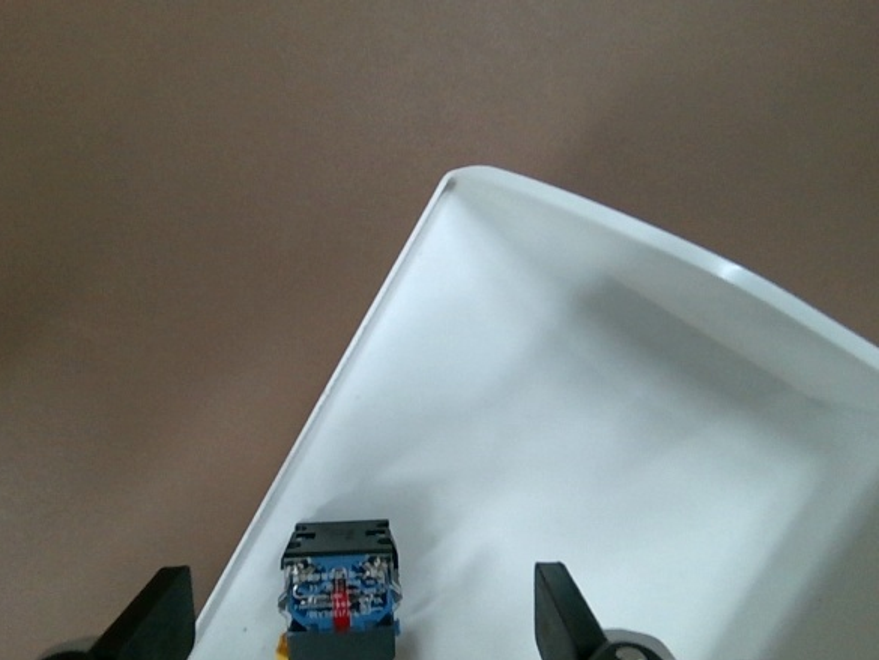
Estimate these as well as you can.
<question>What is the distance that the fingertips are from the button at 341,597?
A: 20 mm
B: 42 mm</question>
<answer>A</answer>
